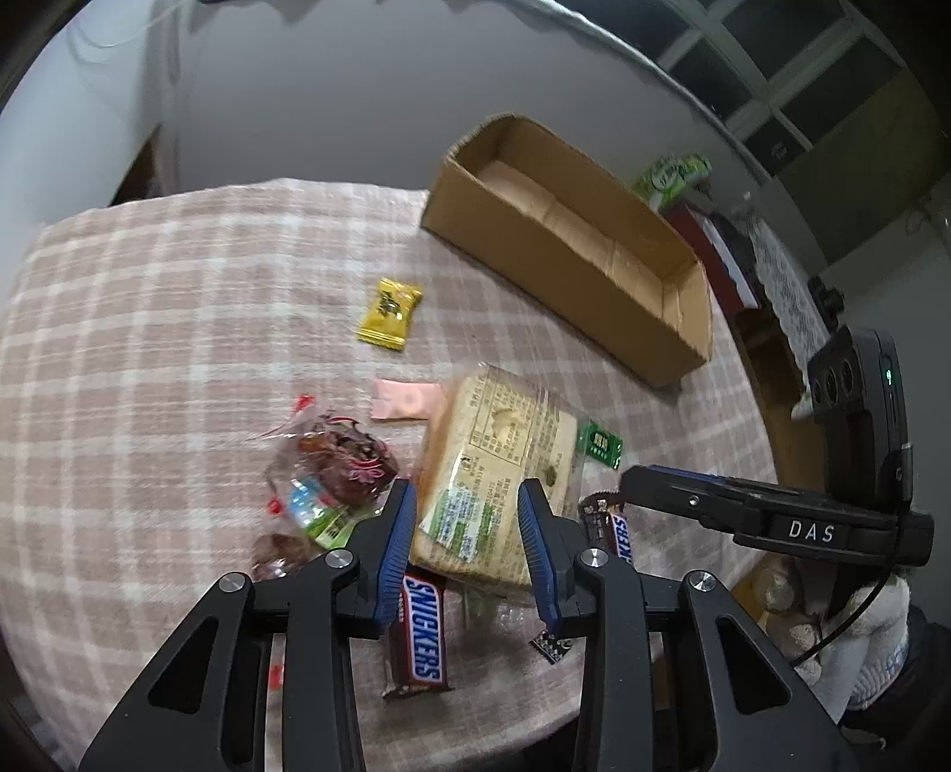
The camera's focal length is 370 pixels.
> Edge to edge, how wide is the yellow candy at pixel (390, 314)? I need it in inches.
About 1.1 inches
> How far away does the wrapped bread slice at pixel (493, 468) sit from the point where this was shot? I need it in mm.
About 177 millimeters
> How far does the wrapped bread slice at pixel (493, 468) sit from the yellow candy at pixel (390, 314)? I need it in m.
About 0.109 meters
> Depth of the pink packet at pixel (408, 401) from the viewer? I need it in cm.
About 20.4 centimeters
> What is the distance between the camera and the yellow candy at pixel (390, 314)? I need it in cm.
About 21.2 centimeters
